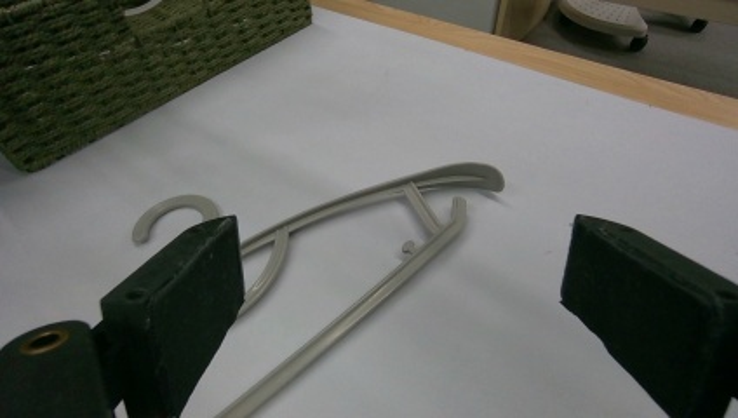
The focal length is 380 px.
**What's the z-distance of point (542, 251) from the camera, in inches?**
It's roughly 10 in from the lens.

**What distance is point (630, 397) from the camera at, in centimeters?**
20 cm.

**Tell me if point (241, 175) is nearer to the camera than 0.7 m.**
Yes.

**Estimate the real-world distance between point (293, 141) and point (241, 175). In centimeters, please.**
~6 cm

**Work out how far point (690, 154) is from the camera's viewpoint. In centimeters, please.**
Close to 32 cm.

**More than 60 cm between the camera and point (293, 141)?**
No.

